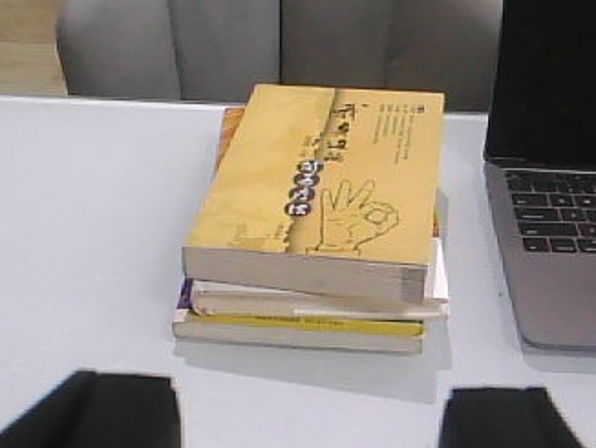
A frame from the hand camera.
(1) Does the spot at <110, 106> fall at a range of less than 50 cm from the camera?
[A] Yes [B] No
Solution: B
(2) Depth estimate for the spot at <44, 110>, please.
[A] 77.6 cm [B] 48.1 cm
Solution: A
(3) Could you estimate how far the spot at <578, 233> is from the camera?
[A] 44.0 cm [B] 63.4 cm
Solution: B
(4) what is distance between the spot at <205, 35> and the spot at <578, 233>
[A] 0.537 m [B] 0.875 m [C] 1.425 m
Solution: A
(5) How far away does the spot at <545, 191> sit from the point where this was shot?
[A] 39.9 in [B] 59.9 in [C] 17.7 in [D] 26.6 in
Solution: D
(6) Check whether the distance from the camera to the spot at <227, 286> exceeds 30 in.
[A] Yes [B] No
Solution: B
